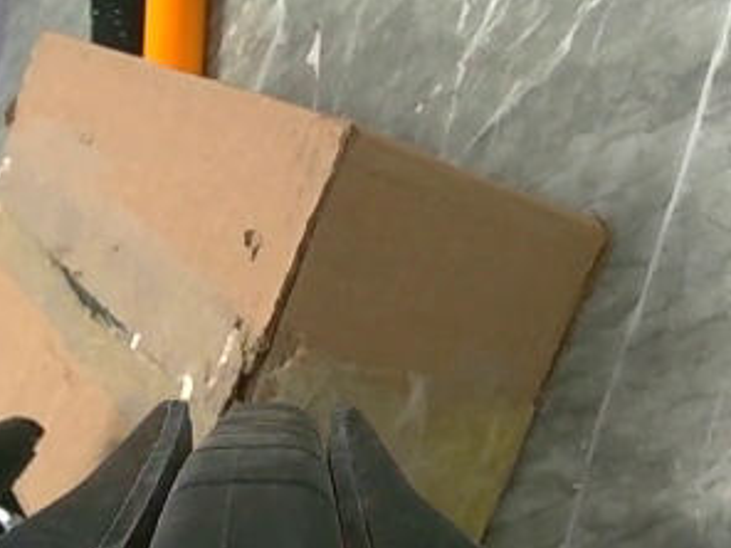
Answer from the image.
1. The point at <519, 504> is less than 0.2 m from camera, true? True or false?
false
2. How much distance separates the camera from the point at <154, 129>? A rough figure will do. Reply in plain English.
Measured from the camera, the point at <154, 129> is 0.31 m away.
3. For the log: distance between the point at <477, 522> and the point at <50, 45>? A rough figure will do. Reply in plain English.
Measured in 3D, the distance from the point at <477, 522> to the point at <50, 45> is 0.27 m.
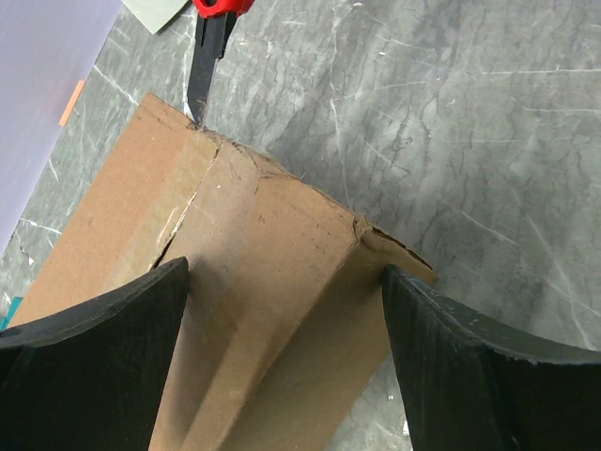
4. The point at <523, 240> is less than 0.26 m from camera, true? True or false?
true
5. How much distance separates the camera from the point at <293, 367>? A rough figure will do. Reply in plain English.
Measured from the camera, the point at <293, 367> is 0.13 m away.
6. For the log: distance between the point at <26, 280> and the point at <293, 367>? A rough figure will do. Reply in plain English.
Measured in 3D, the distance from the point at <26, 280> to the point at <293, 367> is 0.47 m.
